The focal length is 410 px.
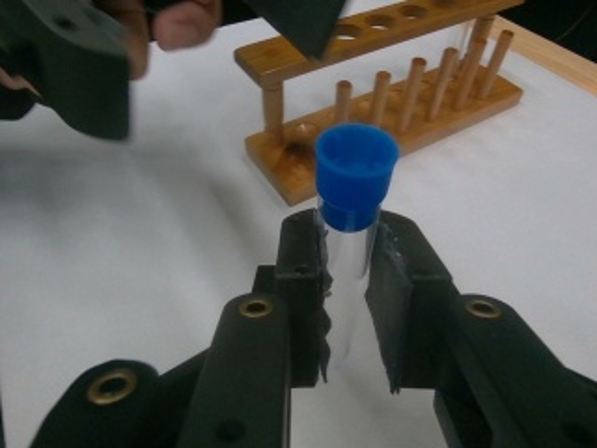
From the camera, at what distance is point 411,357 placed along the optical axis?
3.10 inches

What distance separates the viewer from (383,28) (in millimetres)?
284

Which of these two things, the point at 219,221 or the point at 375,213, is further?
the point at 219,221

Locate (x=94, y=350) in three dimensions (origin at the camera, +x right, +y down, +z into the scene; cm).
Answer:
(-10.9, 6.7, 21.7)

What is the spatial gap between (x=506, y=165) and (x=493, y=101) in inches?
2.53

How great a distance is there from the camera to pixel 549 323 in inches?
8.81

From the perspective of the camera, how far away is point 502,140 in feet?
1.077

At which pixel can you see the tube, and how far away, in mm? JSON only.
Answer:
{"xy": [346, 245], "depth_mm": 77}

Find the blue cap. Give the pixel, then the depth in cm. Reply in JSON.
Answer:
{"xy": [357, 174], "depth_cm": 6.3}

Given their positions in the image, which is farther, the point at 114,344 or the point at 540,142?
the point at 540,142

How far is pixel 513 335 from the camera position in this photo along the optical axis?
6.2 cm

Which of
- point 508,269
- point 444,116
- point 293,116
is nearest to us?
point 508,269

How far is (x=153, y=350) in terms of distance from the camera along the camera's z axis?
0.709ft

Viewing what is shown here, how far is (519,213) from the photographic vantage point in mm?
277

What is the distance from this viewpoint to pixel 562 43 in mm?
1333

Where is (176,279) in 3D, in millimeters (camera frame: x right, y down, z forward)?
(-73, 33, 245)

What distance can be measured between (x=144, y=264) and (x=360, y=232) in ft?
0.682

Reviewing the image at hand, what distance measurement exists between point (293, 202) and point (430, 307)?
8.21 inches

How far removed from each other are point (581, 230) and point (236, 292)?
0.230 m
